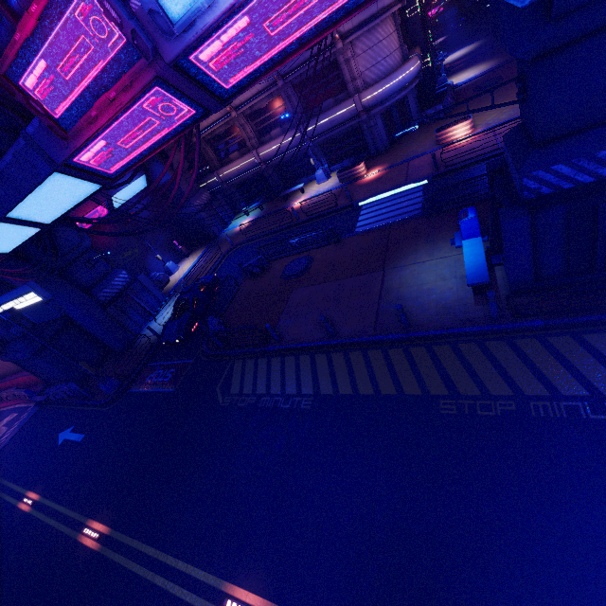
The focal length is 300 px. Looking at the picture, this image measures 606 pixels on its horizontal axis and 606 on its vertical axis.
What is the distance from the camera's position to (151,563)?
9172mm

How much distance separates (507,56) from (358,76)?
1650 centimetres

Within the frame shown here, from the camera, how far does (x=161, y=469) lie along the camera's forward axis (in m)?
11.7

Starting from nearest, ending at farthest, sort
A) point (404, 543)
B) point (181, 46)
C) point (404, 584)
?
point (181, 46) < point (404, 584) < point (404, 543)

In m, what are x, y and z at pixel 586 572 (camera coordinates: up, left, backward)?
(-4.65, -4.90, -5.23)

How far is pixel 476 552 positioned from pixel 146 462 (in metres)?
11.9

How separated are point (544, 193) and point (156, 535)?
15292 millimetres

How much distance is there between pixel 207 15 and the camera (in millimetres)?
5141

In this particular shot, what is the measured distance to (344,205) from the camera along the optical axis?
2089 centimetres

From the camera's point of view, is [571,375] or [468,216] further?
[468,216]

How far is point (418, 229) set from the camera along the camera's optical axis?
14.6m

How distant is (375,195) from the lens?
19.7 metres

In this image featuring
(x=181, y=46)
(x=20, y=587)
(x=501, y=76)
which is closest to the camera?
(x=181, y=46)

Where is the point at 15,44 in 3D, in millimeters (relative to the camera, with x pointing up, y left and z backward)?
(4975, 5520, -5820)

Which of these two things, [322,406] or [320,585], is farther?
[322,406]

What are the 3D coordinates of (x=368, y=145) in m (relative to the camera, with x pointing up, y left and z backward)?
(13.00, -5.43, -24.98)

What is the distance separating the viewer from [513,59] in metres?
25.6

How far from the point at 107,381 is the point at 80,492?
598cm

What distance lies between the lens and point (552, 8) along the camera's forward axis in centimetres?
561

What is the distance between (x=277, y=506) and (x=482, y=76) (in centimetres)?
3545

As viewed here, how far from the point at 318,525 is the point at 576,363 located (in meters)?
7.67

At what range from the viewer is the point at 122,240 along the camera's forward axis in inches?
1024

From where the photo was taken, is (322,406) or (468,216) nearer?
(322,406)
